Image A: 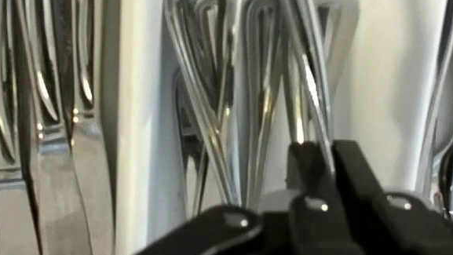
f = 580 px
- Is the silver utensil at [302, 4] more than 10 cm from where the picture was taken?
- Yes
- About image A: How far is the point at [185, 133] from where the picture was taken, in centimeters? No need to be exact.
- 21 cm
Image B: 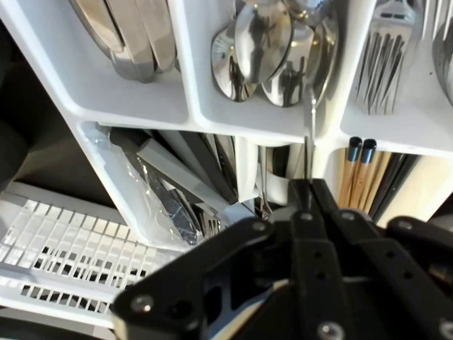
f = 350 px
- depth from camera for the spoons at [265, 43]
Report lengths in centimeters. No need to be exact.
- 20 cm
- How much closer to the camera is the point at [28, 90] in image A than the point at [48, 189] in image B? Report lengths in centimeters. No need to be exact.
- 26 cm
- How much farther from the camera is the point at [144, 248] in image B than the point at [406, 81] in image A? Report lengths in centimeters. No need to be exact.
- 25 cm
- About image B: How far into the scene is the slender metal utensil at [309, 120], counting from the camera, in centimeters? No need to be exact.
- 22 cm
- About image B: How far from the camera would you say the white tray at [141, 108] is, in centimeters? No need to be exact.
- 24 cm
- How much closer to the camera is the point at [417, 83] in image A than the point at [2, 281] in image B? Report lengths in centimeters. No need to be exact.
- 33 cm
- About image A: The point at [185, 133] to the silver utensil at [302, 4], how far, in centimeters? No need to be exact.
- 6 cm
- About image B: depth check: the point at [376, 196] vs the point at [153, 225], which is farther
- The point at [153, 225]
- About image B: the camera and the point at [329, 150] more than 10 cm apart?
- Yes
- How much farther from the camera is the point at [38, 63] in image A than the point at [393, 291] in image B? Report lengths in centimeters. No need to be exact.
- 11 cm
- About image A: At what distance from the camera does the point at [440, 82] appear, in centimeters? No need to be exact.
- 22 cm
